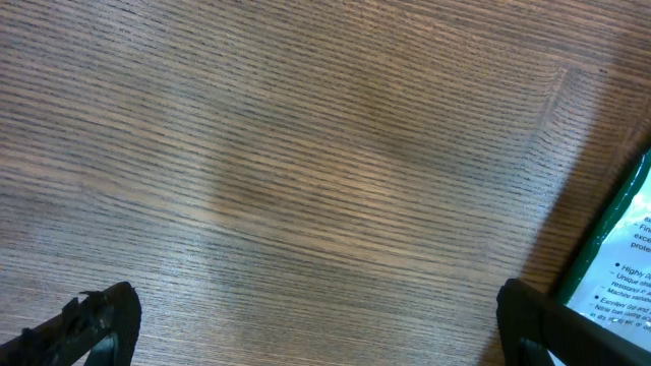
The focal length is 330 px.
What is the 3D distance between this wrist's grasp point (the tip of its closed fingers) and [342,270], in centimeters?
4.7

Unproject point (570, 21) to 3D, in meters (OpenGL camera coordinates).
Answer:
(0.090, 0.060, -0.120)

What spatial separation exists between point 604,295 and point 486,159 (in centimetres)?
8.5

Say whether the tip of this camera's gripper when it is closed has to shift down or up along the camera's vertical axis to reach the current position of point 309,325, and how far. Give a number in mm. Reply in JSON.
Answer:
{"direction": "down", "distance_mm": 30}

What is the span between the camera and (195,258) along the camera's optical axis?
13.7cm

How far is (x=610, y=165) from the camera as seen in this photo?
0.445ft

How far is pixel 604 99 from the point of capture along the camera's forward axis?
5.05 inches

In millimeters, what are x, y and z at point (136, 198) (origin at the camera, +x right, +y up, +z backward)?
(-74, -6, -129)

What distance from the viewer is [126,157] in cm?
12.5

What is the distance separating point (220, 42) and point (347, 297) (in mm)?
114

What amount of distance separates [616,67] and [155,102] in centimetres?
17.5

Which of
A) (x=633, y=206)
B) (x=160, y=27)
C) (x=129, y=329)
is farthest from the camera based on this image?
(x=633, y=206)

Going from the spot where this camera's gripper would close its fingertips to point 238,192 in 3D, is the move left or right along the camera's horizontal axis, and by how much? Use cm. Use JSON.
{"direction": "left", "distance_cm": 3.4}

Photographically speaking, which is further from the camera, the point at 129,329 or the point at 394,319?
the point at 394,319

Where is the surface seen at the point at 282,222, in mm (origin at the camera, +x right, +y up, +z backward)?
(-18, -16, -135)

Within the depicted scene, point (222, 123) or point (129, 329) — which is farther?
point (222, 123)

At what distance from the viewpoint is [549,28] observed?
0.396 feet

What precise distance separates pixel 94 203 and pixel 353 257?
0.106m

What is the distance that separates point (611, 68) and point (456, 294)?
0.110m

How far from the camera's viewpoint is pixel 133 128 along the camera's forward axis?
4.80 inches

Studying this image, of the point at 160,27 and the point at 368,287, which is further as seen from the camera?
the point at 368,287

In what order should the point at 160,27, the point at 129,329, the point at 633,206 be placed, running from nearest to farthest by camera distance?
the point at 129,329
the point at 160,27
the point at 633,206

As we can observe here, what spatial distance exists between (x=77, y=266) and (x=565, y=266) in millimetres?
211

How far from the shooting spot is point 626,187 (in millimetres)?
135

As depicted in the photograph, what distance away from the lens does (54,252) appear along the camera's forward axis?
0.437 feet

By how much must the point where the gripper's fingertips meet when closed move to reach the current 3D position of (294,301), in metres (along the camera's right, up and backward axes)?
(-0.013, -0.018, -0.050)

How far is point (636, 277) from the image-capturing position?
0.472 feet
